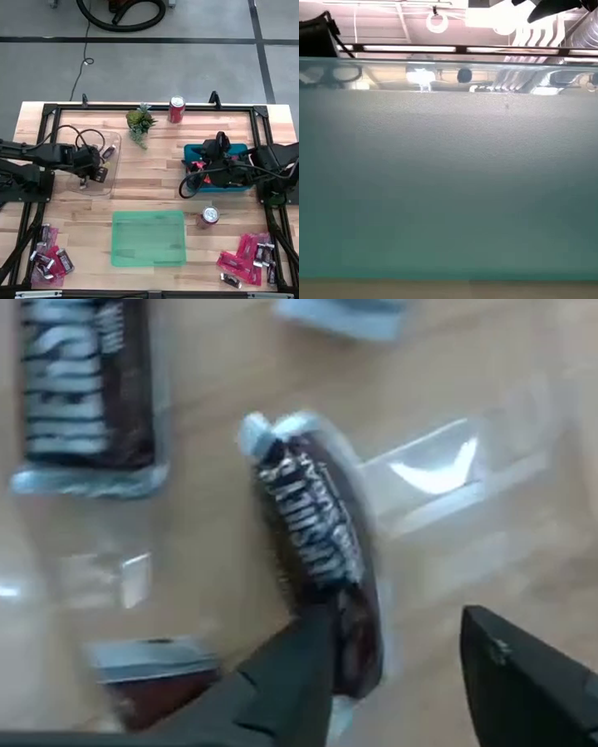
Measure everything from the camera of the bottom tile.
### Left/right offset of the dark bar at pixel (318, 542) with respect to the end effector?
left: 1.8cm

### Camera distance of the dark bar at pixel (318, 542)?
[A] 22.7cm
[B] 10.8cm
[C] 5.2cm
B

### tell me up or down in the wrist image to point at the dark bar at pixel (318, 542)
[A] down
[B] up
B

